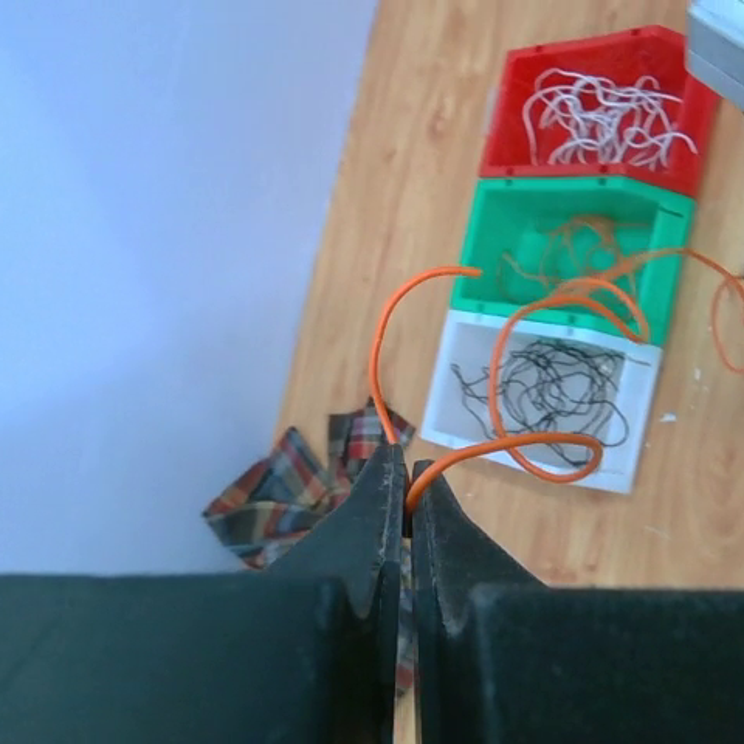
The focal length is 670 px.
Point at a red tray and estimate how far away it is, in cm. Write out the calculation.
Pixel: (625, 55)
Edges: (498, 95), (713, 114)
Size in the image = sqrt((713 - 498)^2 + (114 - 95)^2) = 216 px
Actual size ≈ 18.3 cm
Depth = focal length * actual size / size in the image = 670 * 18.3 / 216 = 56.8 cm
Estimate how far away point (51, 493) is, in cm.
66.0
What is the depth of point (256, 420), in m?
0.833
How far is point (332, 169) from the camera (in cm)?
84.3
